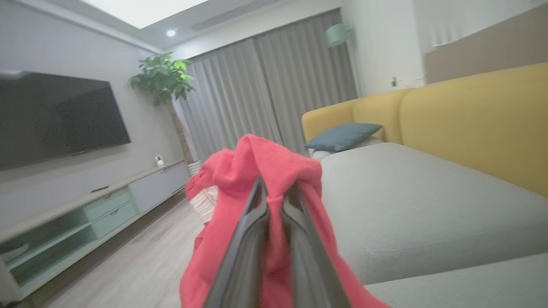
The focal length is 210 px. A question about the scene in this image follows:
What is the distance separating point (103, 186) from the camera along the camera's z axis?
6.752ft

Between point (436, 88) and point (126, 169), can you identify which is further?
point (126, 169)

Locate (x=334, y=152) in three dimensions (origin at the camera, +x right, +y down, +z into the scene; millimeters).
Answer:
(466, -81, 1616)

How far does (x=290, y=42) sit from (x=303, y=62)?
1.286 ft

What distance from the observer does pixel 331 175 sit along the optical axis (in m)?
1.14

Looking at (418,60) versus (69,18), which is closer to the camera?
(418,60)

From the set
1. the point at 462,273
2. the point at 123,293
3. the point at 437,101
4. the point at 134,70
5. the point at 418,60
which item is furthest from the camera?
the point at 134,70

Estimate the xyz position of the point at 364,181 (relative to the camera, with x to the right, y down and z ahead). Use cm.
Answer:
(39.1, 7.6, 89.9)

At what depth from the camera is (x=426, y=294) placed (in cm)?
34.8

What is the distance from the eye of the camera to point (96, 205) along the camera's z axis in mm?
1624

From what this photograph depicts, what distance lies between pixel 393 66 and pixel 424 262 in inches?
80.73

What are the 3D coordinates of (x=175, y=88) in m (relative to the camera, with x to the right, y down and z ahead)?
(-1.426, -1.080, 2.990)

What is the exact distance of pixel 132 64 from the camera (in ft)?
9.21

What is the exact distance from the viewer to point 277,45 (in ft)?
11.33

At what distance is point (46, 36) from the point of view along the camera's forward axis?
1779 millimetres

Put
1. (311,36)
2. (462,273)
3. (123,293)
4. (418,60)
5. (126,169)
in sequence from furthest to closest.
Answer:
1. (311,36)
2. (126,169)
3. (418,60)
4. (123,293)
5. (462,273)

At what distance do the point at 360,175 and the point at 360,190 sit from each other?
0.541 ft

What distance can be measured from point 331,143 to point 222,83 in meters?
2.73

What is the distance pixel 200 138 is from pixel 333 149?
9.739ft

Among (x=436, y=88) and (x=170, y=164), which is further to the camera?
(x=170, y=164)

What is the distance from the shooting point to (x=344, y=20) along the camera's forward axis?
3.14 m

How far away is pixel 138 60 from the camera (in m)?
2.94

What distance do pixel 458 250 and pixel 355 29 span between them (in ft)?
10.18
